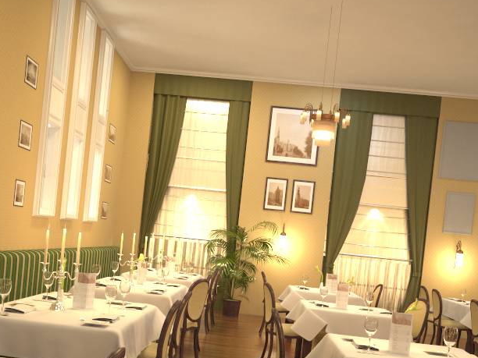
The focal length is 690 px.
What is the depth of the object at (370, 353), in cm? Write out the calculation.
Edges: (357, 350), (387, 354)
Physical size ≈ 19.3 cm
Size in the image = √((387 − 357)² + (354 − 350)²) = 30 px
Distance from the camera = focal length × physical size ÷ size in the image = 690 × 19.3 ÷ 30 = 443.9 cm
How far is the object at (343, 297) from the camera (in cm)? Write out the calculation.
Edges: (343, 283), (340, 309)
Physical size ≈ 29.1 cm
Size in the image = √((343 − 340)² + (309 − 283)²) = 26 px
Distance from the camera = focal length × physical size ÷ size in the image = 690 × 29.1 ÷ 26 = 772.3 cm
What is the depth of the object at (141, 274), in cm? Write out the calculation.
Edges: (142, 261), (141, 284)
Physical size ≈ 27.9 cm
Size in the image = √((142 − 141)² + (284 − 261)²) = 23 px
Distance from the camera = focal length × physical size ÷ size in the image = 690 × 27.9 ÷ 23 = 837.0 cm
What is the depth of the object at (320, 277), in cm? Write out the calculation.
Edges: (317, 266), (321, 285)
Physical size ≈ 30.0 cm
Size in the image = √((321 − 317)² + (285 − 266)²) = 19 px
Distance from the camera = focal length × physical size ÷ size in the image = 690 × 30.0 ÷ 19 = 1089.5 cm
